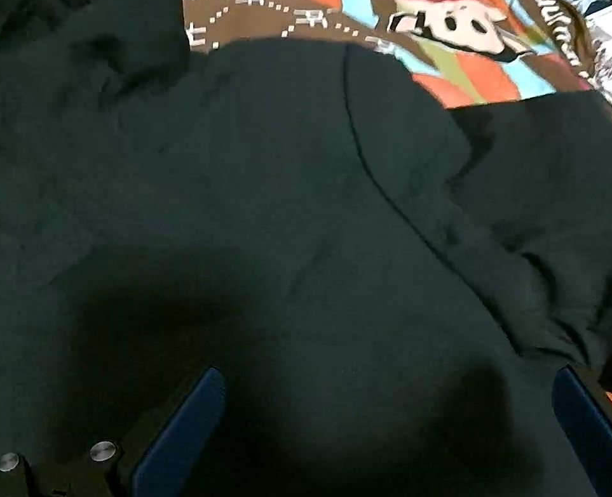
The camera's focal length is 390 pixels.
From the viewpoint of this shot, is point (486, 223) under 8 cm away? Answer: No.
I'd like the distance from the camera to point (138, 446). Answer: 7.3 cm.
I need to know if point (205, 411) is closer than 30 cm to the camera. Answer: Yes.
